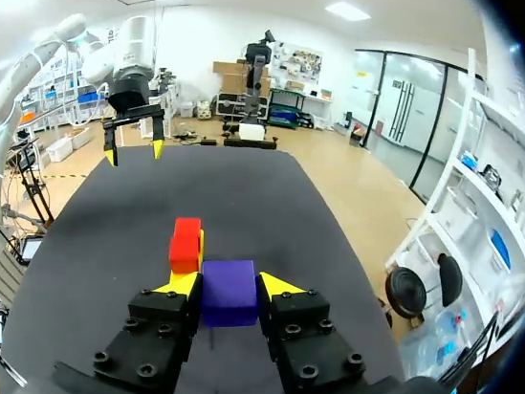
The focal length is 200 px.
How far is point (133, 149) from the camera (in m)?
0.642
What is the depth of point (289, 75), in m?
3.663
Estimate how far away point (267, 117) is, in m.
3.748
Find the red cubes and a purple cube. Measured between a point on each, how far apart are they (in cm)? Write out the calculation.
Red cubes: at (185, 244), depth ~ 20.6 cm
Purple cube: at (229, 291), depth ~ 9.2 cm
Offset across the image ~ 5.0 cm
Depth offset = 20.6 - 9.2 = 11.4 cm
Distance = sqrt(offset across the image**2 + depth offset**2) = sqrt(5.0**2 + 11.4**2) = 12.4 cm
